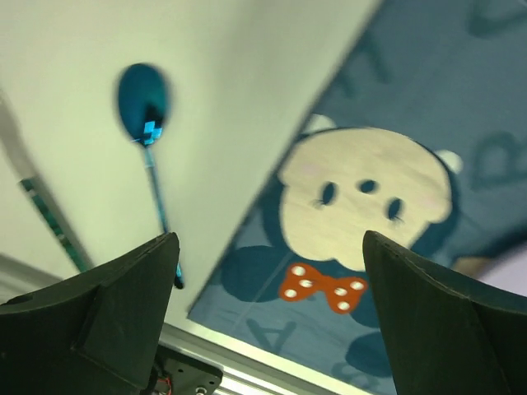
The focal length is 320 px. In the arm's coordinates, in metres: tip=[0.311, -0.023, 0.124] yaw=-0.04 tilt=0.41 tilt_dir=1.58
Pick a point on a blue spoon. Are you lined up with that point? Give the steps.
Blue spoon: pixel (143, 98)
Where the gripper would land: (274, 159)
Error right in the image ≈ -0.094 m
Error up in the image ≈ 0.046 m
Image right, in the arm's axes = (cos(yaw), sin(yaw)) = (cos(-0.04), sin(-0.04)) = (0.999, -0.040)
Image up, in the arm's axes = (-sin(yaw), cos(yaw)) = (0.040, 0.999)
Move = error right * image right + error up * image up = -0.094 * (0.999, -0.040) + 0.046 * (0.040, 0.999) = (-0.092, 0.050) m
New position = tip + move = (0.311, -0.023) + (-0.092, 0.050) = (0.219, 0.027) m
Distance to move = sqrt((-0.092)^2 + 0.050^2) = 0.105 m
Lined up (within 0.02 m)? 0.105 >= 0.02, so no
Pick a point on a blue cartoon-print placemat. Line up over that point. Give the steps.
Blue cartoon-print placemat: pixel (408, 151)
Where the gripper would land: (274, 159)
Error right in the image ≈ 0.099 m
Error up in the image ≈ 0.007 m
Image right, in the arm's axes = (cos(yaw), sin(yaw)) = (cos(-0.04), sin(-0.04)) = (0.999, -0.040)
Image up, in the arm's axes = (-sin(yaw), cos(yaw)) = (0.040, 0.999)
Move = error right * image right + error up * image up = 0.099 * (0.999, -0.040) + 0.007 * (0.040, 0.999) = (0.099, 0.003) m
New position = tip + move = (0.311, -0.023) + (0.099, 0.003) = (0.410, -0.020) m
Distance to move = sqrt(0.099^2 + 0.003^2) = 0.099 m
Already lined up (within 0.02 m)? 0.099 >= 0.02, so no
